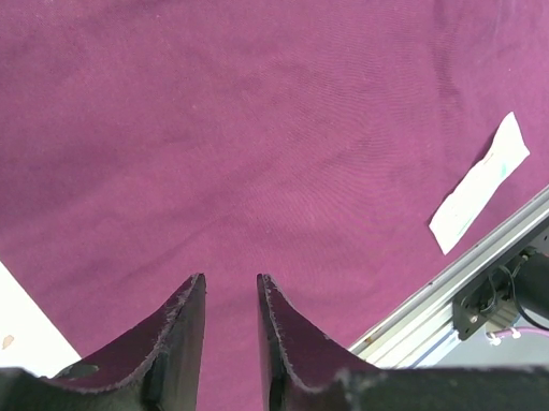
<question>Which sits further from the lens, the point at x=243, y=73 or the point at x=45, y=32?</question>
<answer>The more distant is the point at x=243, y=73.</answer>
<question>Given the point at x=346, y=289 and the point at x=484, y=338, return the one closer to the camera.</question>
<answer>It looks like the point at x=346, y=289 is nearer.</answer>
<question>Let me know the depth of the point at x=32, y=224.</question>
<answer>It's 187 millimetres away.</answer>
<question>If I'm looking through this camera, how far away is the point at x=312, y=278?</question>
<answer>That's 306 millimetres.</answer>
